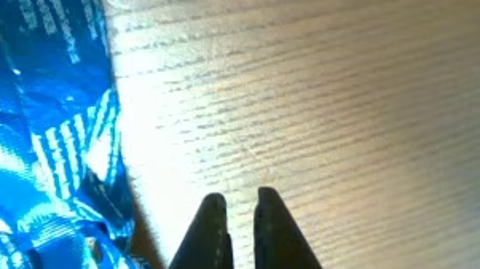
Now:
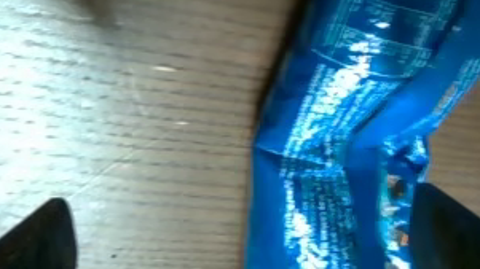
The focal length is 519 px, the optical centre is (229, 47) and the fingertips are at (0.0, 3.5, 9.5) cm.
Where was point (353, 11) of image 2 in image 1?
out of view
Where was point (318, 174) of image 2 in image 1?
out of view
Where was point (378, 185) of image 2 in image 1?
[80, 251]
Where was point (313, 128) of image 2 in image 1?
out of view
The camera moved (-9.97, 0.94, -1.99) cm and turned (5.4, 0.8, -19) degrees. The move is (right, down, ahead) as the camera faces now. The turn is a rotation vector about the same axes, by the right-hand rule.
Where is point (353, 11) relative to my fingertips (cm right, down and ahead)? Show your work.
Same point in image 1: out of view, so can't triangulate
Depth by eye ≈ 11.4 cm
Right of the camera = (x - centre x) · depth / focal length = (353 - 229) · 11.4 / 519 = 2.7 cm
Down from the camera = (y - centre y) · depth / focal length = (11 - 47) · 11.4 / 519 = -0.8 cm
Offset = (right, down, depth) - fingertips = (2.7, -0.8, 11.4) - (0.0, 3.5, 9.5) = (2.7, -4.3, 1.9) cm
If I closed now, would that point be between the fingertips? no
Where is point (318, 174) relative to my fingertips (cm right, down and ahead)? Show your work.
Same point in image 1: out of view, so can't triangulate
Depth by eye ≈ 13.6 cm
Right of the camera = (x - centre x) · depth / focal length = (318 - 229) · 13.6 / 519 = 2.3 cm
Down from the camera = (y - centre y) · depth / focal length = (174 - 47) · 13.6 / 519 = 3.3 cm
Offset = (right, down, depth) - fingertips = (2.3, 3.3, 13.6) - (0.0, 3.5, 9.5) = (2.3, -0.2, 4.1) cm
If I closed now, would that point be between the fingertips? no
